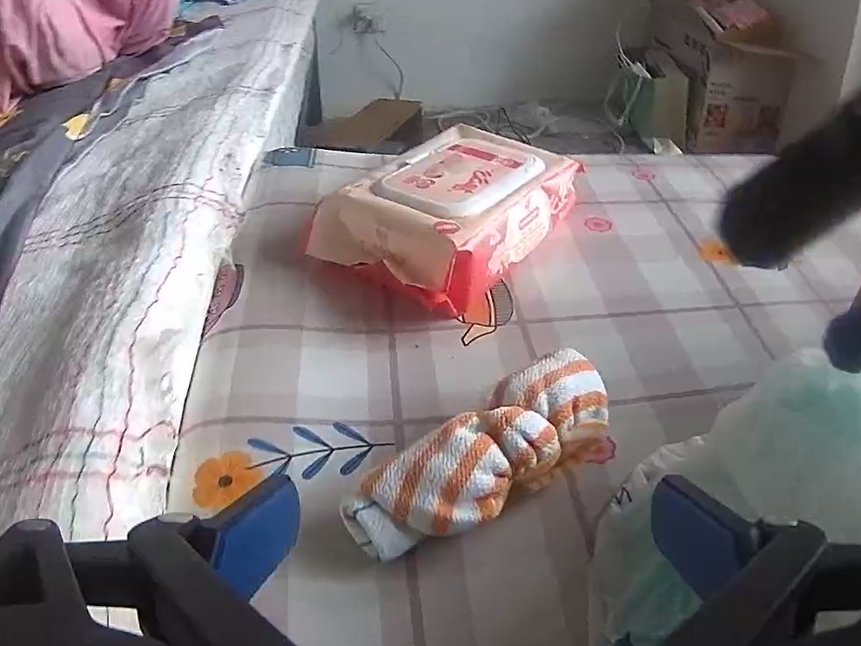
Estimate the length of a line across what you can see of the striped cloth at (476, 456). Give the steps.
True size ≈ 4.2 cm
Edge pixels: (452, 418), (505, 501)
Apparent size = √((505 - 452)² + (501 - 418)²) = 98 px
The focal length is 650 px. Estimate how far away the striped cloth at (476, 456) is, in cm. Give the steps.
Depth = focal length · true size / apparent size = 650 · 4.2 / 98 = 27.9 cm
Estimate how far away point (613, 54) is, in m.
1.857
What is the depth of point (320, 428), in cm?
32.3
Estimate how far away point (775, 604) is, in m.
0.072
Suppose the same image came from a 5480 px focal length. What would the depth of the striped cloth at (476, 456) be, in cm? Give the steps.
Depth = focal length · true size / apparent size = 5480 · 4.2 / 98 = 234.9 cm
